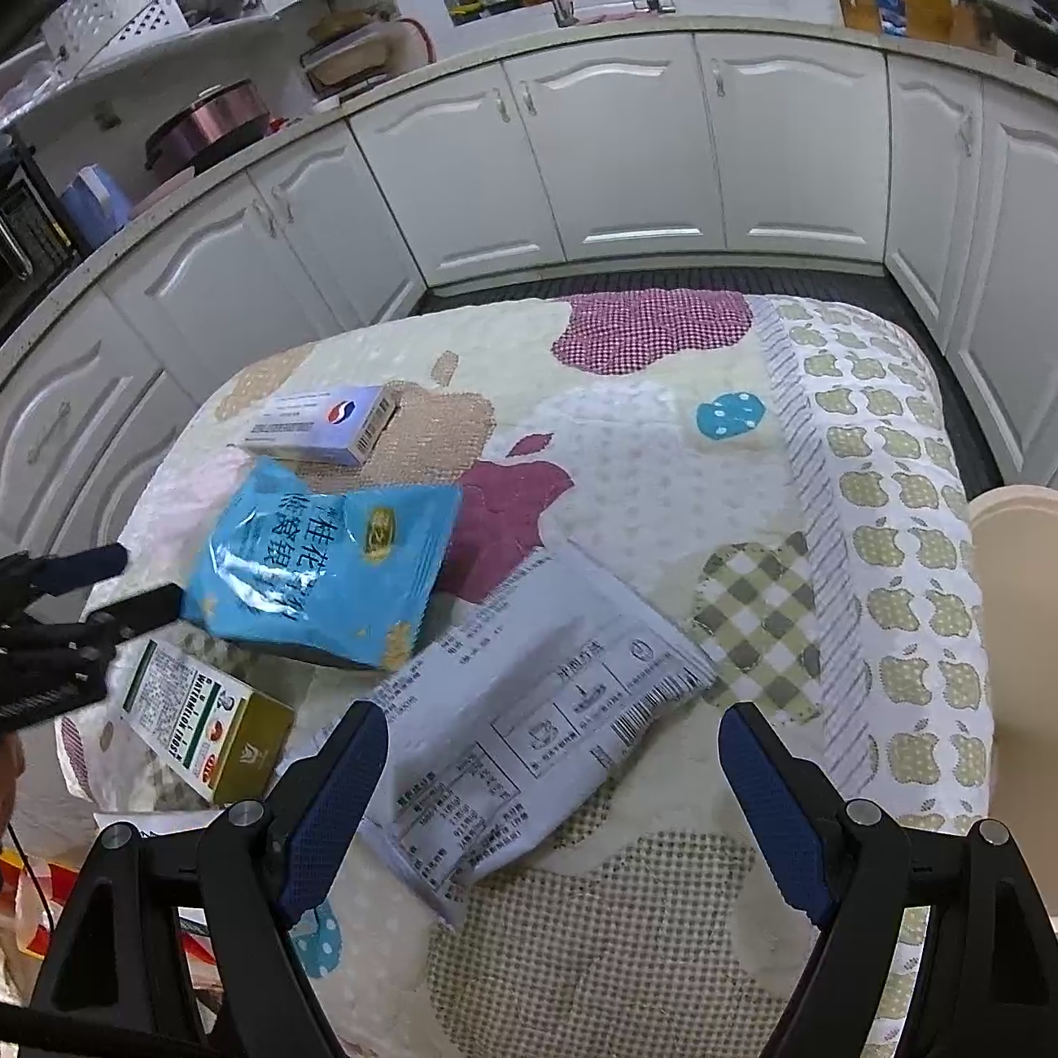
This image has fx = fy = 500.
> The white packet near (511, 714) width?
Approximately 6.7 centimetres
> Compare the white packet near (511, 714) with the patterned table cover near (751, 461): which one is closer to the camera?
The white packet
> Find the distance between the white packet near (511, 714) and the patterned table cover near (751, 461).
Approximately 13.7 centimetres
